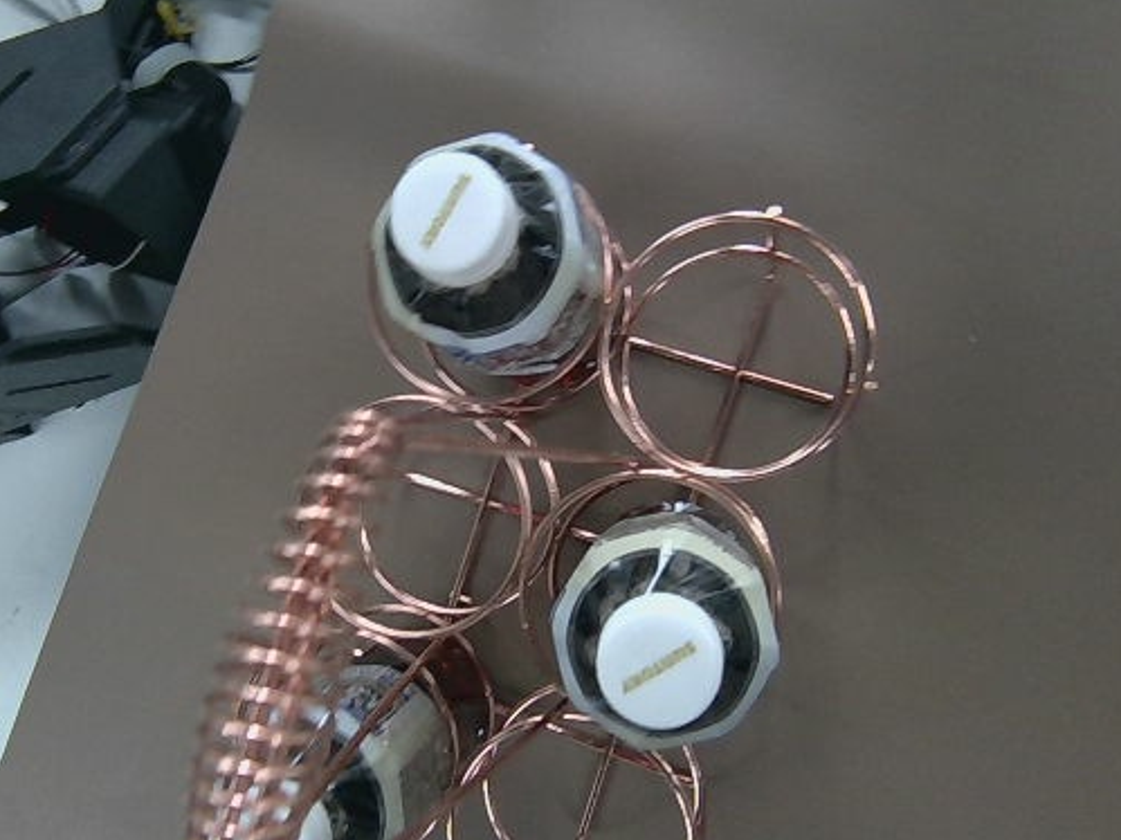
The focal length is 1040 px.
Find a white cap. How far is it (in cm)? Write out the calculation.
Pixel: (452, 207)
Edges: (406, 171), (502, 268)
Size in the image = sqrt((502 - 406)**2 + (268 - 171)**2) = 136 px
Physical size ~ 4.3 cm
Depth = focal length * physical size / size in the image = 1040 * 4.3 / 136 = 32.9 cm
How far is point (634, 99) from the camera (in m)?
0.461
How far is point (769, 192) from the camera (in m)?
0.447
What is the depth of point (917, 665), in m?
0.436
